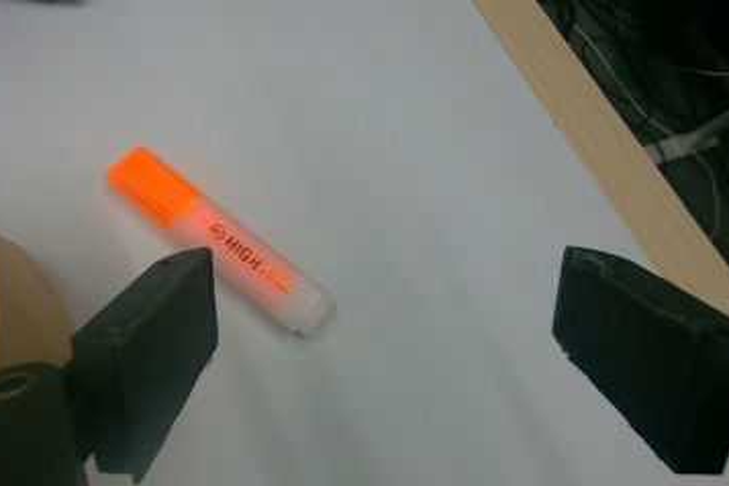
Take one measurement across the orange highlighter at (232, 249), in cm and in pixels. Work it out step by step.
True span ~ 12.0 cm
Opposite edges: (122, 160), (322, 322)
Apparent span = sqrt((322 - 122)**2 + (322 - 160)**2) = 257 px
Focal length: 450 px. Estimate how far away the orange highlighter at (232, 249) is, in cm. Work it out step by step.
Distance from the camera = focal length * true span / apparent span = 450 * 12.0 / 257 = 21.0 cm
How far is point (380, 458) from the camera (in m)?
0.198
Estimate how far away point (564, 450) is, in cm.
22.2
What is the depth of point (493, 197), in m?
0.270
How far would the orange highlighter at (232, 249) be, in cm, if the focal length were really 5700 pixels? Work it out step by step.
Distance from the camera = focal length * true span / apparent span = 5700 * 12.0 / 257 = 266.1 cm
